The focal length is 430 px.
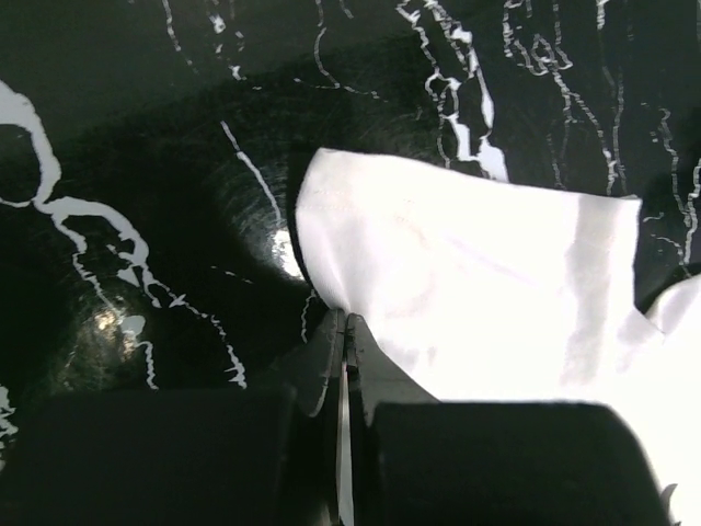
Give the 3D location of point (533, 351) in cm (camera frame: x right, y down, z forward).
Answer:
(8.1, 3.8, 18.9)

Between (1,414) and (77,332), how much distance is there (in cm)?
3.1

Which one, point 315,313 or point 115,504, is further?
point 315,313

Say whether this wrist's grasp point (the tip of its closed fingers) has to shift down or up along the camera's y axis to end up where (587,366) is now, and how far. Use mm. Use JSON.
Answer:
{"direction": "down", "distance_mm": 28}

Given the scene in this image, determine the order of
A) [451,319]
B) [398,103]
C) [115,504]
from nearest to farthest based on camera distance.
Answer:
[115,504], [398,103], [451,319]

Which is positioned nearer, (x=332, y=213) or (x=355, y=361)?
(x=355, y=361)

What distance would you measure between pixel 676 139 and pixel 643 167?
25 mm

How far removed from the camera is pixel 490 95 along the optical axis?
0.530ft

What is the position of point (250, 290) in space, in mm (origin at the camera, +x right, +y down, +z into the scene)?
(-34, 8, 142)

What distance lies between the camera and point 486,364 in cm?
18.2

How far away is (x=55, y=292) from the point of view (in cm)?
12.1

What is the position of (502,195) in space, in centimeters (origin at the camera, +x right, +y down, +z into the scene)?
(5.9, -2.8, 16.9)

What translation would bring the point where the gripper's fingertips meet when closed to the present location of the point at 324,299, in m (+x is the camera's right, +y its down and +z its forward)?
(-0.008, -0.008, 0.003)

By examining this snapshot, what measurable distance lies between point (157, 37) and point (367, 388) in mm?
111

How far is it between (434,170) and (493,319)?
68mm

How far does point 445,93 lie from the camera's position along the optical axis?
6.08 inches

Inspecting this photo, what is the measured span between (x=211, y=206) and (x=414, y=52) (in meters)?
0.087

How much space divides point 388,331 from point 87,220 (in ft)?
0.343

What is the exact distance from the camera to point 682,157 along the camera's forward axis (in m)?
0.209

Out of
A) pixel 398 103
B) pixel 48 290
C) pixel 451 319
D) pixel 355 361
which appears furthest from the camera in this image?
pixel 451 319

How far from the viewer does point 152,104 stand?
0.397ft

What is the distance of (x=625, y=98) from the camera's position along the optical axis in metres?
0.188

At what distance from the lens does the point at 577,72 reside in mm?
175

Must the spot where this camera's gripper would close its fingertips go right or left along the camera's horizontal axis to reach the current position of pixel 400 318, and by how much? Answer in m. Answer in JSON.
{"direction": "right", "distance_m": 0.020}

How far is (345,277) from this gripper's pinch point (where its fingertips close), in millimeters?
16

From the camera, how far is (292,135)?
0.137 m

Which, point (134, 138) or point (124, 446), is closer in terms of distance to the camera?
point (124, 446)
